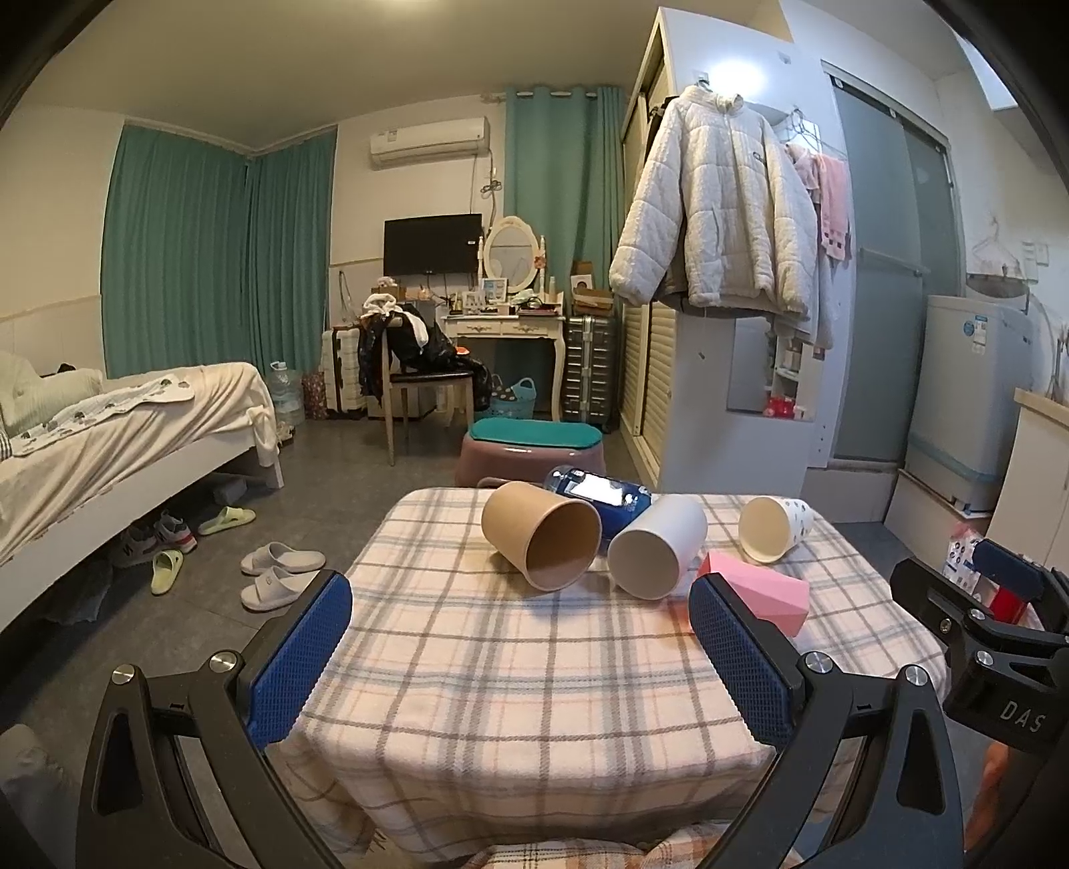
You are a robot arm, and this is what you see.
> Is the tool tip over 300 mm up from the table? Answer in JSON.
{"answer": false}
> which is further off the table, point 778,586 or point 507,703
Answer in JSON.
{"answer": "point 778,586"}
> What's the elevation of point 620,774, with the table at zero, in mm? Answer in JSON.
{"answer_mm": 0}
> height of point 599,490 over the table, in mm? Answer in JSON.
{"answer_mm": 60}
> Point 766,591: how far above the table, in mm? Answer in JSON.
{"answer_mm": 52}
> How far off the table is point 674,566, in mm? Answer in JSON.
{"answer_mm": 45}
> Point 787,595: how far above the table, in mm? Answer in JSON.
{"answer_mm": 49}
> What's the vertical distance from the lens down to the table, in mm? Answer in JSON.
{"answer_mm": 243}
